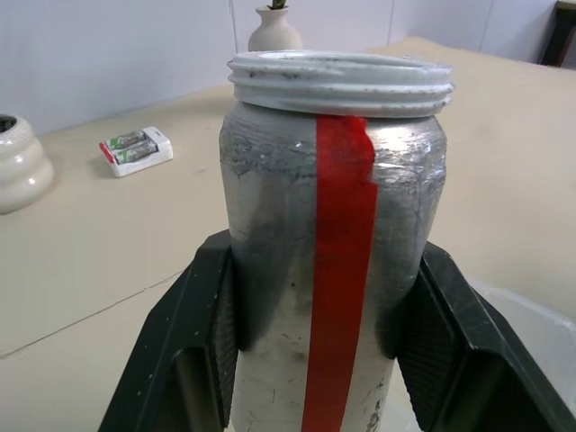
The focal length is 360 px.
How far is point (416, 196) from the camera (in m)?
0.06
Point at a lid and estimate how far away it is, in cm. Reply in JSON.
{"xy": [304, 81], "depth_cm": 5.7}
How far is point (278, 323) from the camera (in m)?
0.07
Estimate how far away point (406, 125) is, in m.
0.06
